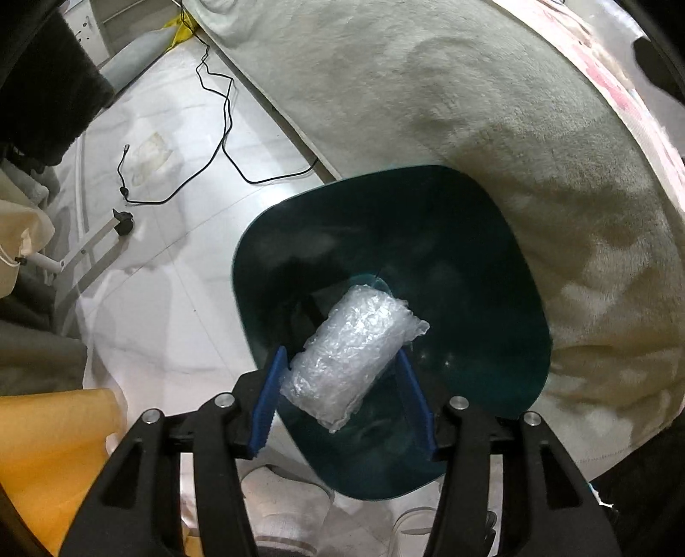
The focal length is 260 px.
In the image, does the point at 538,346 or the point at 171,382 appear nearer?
the point at 538,346

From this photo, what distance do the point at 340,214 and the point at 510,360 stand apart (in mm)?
223

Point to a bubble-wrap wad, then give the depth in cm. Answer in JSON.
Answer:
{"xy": [351, 356], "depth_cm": 10.7}

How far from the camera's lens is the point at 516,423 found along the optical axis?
6.1cm

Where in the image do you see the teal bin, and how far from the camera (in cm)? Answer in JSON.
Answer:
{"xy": [471, 236], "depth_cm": 22.6}

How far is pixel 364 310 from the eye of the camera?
11.7cm

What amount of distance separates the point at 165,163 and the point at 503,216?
64.5cm

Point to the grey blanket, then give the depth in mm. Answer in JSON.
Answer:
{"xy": [428, 107], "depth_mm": 171}

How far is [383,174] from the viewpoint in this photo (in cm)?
18.5

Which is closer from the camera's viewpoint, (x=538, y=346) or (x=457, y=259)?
(x=538, y=346)

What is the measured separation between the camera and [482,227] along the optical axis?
211 mm

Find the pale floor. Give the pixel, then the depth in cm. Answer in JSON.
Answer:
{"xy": [171, 279], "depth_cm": 41.6}

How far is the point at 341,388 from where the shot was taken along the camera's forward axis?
0.10 metres

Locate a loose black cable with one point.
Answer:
(224, 136)

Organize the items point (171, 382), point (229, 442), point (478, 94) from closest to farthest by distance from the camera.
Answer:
point (229, 442), point (478, 94), point (171, 382)

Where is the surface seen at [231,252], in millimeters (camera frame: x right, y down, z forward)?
(-194, -56, 443)

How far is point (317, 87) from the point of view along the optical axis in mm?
275

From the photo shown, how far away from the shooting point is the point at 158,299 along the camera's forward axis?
1.328 ft

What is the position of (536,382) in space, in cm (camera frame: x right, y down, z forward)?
(18.0, 9.0, 17.9)

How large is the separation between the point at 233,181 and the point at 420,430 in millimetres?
531

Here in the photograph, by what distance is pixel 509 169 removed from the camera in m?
0.15

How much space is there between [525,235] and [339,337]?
17.3 cm
